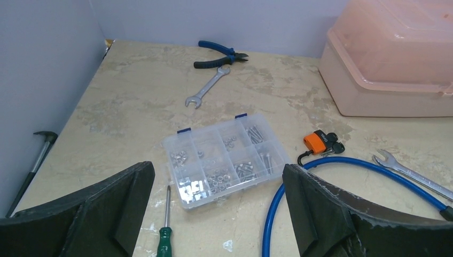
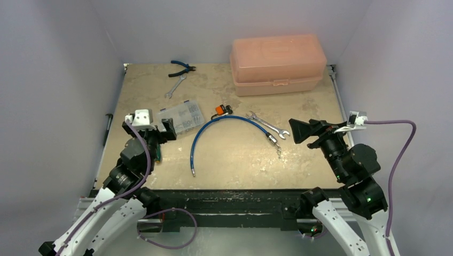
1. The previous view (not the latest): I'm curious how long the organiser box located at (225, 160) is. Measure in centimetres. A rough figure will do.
roughly 21 centimeters
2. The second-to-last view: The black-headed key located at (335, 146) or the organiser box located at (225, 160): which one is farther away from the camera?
the black-headed key
